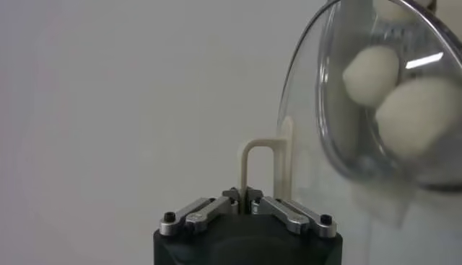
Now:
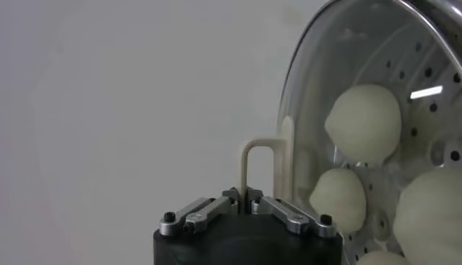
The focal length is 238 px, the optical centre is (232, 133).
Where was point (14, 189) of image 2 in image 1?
[66, 101]
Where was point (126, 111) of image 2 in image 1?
[167, 35]
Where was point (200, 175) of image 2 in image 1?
[231, 98]
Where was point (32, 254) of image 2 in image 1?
[80, 159]
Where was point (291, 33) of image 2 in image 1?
out of view
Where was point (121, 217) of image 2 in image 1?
[157, 132]
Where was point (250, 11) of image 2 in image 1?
out of view
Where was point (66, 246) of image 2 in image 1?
[108, 155]
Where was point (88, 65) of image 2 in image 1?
out of view
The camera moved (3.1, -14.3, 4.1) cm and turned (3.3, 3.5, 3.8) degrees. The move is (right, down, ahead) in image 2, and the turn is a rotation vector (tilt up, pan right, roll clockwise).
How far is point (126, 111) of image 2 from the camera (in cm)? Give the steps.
In image 1: (167, 35)
Lens distortion: small
With the camera's turn undone = (167, 35) rotated by (-3.3, -3.5, -3.8) degrees = (147, 54)
Disparity in y = 54 − 111 = -57 px
Pixels from centre = 54 − 133 = -79 px
Depth = (focal length × move down − pixels from centre × move ahead) / disparity = (238 × (-14.3) − (-79) × 4.1) / (-57) = (-3403.4 − (-323.9)) / (-57) = -3079.5 / (-57) = 54.0 cm
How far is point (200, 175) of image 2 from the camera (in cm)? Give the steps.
In image 1: (231, 98)
Lens distortion: small
With the camera's turn undone = (231, 98) rotated by (-3.3, -3.5, -3.8) degrees = (215, 112)
Disparity in y = 112 − 175 = -63 px
Pixels from centre = 112 − 133 = -21 px
Depth = (focal length × move down − pixels from centre × move ahead) / disparity = (238 × (-14.3) − (-21) × 4.1) / (-63) = (-3403.4 − (-86.1)) / (-63) = -3317.3 / (-63) = 52.7 cm
